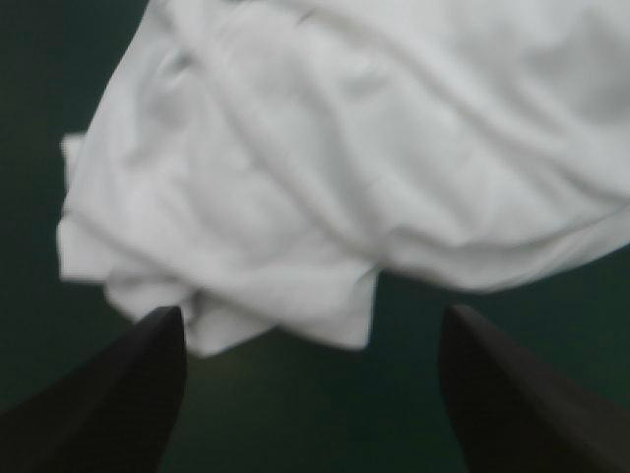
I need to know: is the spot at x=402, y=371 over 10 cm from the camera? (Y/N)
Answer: Y
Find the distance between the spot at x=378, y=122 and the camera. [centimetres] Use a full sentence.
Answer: The z-distance from the camera to the spot at x=378, y=122 is 22.1 cm.
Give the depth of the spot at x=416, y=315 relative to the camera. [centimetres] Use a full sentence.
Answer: The z-distance from the camera to the spot at x=416, y=315 is 23.7 cm.
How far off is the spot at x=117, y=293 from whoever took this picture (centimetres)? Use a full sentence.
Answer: The camera sees the spot at x=117, y=293 at a depth of 23.2 cm.
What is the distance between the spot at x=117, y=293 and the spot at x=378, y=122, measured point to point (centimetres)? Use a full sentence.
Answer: The distance from the spot at x=117, y=293 to the spot at x=378, y=122 is 14.6 cm.
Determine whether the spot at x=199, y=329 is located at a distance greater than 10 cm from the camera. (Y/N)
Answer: Y
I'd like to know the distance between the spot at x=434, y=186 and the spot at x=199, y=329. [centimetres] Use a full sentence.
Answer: The Euclidean distance from the spot at x=434, y=186 to the spot at x=199, y=329 measures 13.2 cm.
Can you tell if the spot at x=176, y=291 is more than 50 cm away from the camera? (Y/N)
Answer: N
